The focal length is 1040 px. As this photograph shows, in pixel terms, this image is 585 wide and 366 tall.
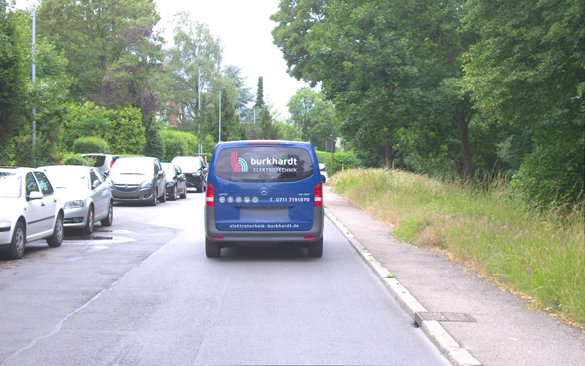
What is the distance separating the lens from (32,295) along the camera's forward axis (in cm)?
1163

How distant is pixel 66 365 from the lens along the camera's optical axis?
7857mm

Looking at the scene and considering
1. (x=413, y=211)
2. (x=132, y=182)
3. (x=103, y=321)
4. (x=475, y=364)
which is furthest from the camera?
(x=132, y=182)

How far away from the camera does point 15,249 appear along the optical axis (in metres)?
16.0

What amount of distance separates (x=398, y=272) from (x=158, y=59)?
172 ft

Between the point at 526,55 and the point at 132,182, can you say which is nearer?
the point at 526,55

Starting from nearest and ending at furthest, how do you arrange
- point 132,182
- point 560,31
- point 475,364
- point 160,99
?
point 475,364
point 560,31
point 132,182
point 160,99

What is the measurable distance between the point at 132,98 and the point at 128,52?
6.05 metres

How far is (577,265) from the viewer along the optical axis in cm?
1046

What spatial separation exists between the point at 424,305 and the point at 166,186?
2467cm

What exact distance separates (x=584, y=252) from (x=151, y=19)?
187 ft

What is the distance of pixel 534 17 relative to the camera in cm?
1963

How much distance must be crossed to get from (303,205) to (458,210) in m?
5.90

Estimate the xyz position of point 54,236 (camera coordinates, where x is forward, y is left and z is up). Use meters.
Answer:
(18.59, 4.21, -1.01)

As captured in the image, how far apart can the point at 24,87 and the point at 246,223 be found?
39.6ft

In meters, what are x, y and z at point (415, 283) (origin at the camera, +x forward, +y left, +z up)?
(12.60, -1.51, -1.25)

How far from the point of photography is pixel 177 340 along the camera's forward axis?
29.2 feet

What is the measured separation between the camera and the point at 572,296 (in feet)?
33.4

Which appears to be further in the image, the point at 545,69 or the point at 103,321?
the point at 545,69

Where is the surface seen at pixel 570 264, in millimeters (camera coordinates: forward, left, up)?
(10584, -2834, -861)

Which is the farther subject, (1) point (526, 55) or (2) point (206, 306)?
(1) point (526, 55)

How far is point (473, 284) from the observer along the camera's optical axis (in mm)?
12745

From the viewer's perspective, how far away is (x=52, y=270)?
14438 millimetres
